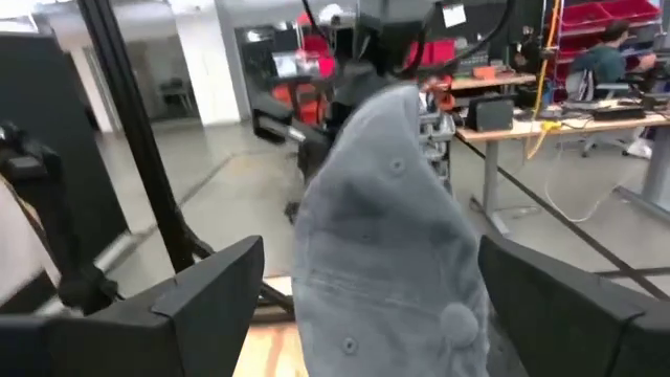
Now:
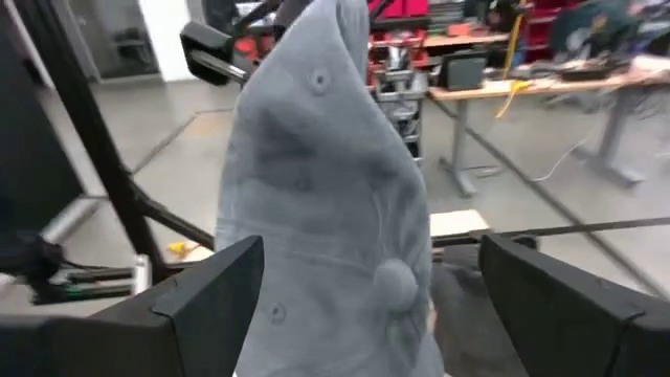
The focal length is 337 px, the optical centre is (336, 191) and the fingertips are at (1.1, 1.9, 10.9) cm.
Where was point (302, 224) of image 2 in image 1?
[368, 271]
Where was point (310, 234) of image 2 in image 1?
[375, 280]
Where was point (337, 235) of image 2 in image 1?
[400, 281]
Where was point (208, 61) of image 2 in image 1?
[272, 127]
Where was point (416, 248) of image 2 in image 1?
[475, 295]
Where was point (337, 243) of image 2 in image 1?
[400, 288]
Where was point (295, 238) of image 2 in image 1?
[362, 283]
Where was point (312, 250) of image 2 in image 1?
[377, 294]
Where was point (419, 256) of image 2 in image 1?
[478, 301]
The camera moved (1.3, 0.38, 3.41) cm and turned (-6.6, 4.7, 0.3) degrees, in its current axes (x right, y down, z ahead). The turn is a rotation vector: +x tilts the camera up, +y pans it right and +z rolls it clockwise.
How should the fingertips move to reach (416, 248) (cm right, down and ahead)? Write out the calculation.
Same point in image 1: (475, 295)
Lens distortion: too large to triangulate
Depth by eye ≈ 12.1 cm
Right of the camera = (x - centre x) * depth / focal length = (416 - 336) * 12.1 / 337 = 2.9 cm
Down from the camera = (y - centre y) * depth / focal length = (248 - 191) * 12.1 / 337 = 2.0 cm
From the fingertips = (right, down, depth) - fingertips = (2.9, 2.0, 12.1) - (1.1, 1.9, 10.9) = (1.8, 0.1, 1.2) cm
Is that point where the fingertips would close? maybe
